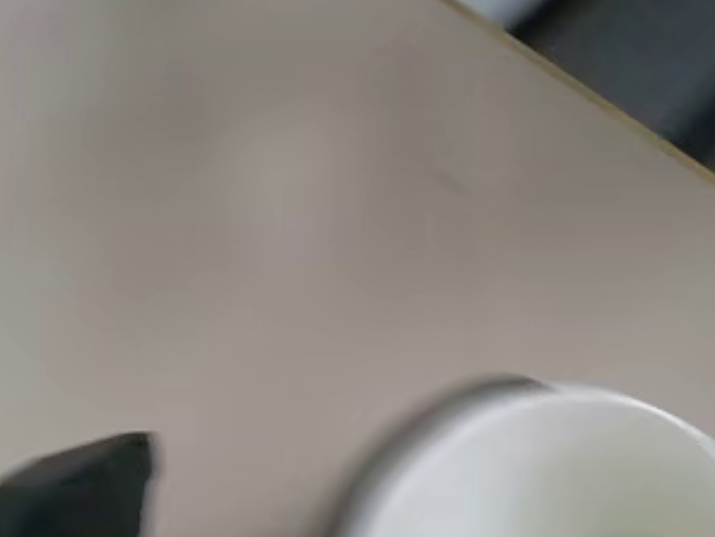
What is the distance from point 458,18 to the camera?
1.146 feet

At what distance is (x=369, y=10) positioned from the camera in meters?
0.364

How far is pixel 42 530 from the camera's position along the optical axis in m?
0.073

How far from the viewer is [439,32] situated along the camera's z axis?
0.349 m
